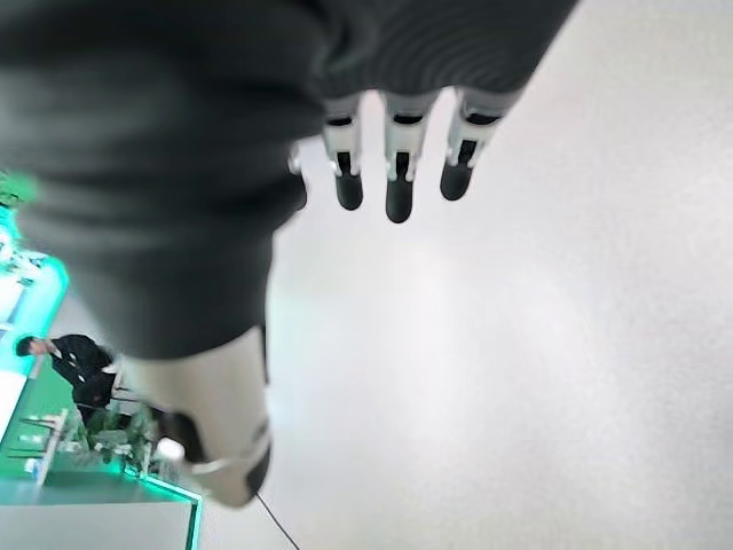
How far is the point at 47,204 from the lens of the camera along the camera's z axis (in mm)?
62

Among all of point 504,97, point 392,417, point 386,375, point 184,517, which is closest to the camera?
point 504,97

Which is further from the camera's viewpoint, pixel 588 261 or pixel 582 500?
pixel 588 261

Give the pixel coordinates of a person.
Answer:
(69, 361)

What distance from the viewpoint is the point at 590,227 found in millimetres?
512

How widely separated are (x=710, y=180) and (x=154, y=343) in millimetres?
587

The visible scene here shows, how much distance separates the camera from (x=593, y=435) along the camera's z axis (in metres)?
0.416

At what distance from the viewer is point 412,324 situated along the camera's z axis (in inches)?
29.01

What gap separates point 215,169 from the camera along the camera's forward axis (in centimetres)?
6.2

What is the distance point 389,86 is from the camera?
0.082 m

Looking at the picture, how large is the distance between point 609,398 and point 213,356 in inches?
19.00

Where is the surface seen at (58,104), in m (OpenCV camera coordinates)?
(-0.041, -0.026, 0.051)

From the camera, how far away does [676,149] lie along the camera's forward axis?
0.455 meters

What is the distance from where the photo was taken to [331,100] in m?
0.085

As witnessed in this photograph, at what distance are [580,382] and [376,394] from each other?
15.63 inches

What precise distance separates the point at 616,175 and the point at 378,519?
2.155ft

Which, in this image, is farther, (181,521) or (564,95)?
(181,521)

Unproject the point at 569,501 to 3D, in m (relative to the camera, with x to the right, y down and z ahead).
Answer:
(0.249, 0.236, 0.409)
